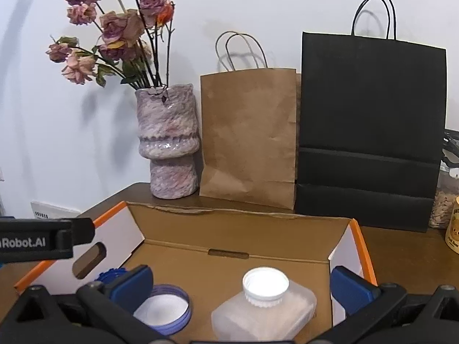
Tell me the distance between the camera and the white cap seen at (264, 285). [centimetres] Number only.
=> 23.8
Quick check: width of the white cap seen at (264, 285)? [centimetres] Number only.
=> 4.1
